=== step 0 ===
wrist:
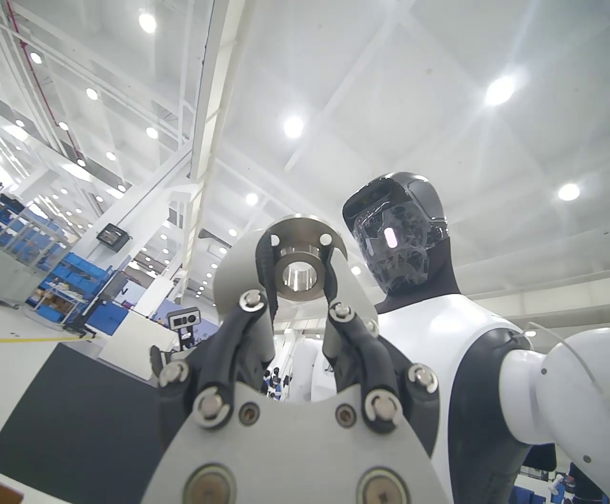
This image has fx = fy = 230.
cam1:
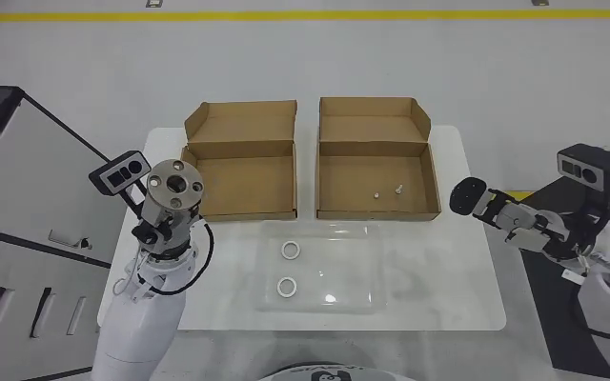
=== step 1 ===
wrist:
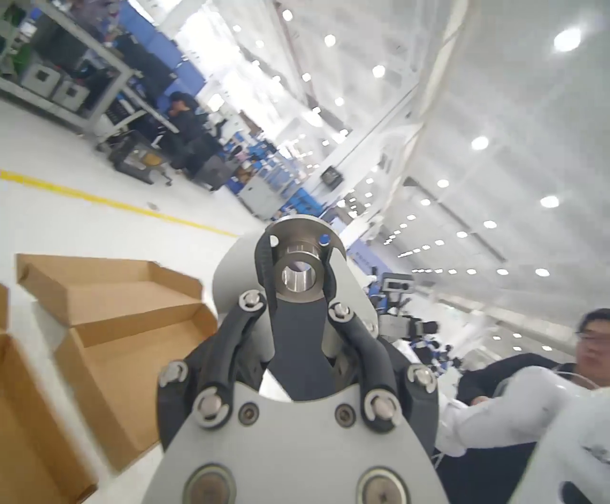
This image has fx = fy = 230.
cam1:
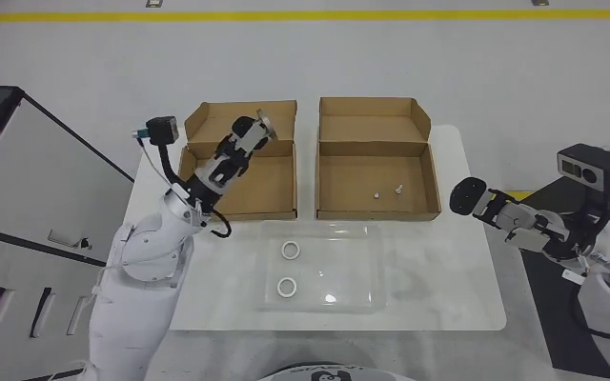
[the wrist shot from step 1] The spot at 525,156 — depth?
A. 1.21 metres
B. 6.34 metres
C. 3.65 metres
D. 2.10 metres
C
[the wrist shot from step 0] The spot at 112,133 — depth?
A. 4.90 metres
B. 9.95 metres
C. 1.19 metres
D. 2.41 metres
A
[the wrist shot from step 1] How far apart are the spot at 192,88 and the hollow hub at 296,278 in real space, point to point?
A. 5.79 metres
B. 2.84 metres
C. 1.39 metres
A
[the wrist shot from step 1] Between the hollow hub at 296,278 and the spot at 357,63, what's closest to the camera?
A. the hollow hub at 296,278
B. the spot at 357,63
A
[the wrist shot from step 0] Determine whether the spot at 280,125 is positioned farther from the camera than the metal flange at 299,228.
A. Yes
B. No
A
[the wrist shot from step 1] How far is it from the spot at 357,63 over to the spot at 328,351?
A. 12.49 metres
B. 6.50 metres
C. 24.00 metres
B
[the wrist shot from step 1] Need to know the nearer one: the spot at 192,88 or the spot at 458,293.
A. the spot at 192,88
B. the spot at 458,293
A
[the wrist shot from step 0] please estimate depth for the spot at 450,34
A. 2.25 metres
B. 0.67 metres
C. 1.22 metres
A
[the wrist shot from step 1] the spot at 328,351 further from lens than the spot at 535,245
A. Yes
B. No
B
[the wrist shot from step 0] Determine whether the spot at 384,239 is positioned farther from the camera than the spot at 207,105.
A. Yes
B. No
B
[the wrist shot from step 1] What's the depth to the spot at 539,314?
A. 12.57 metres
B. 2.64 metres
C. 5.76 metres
C
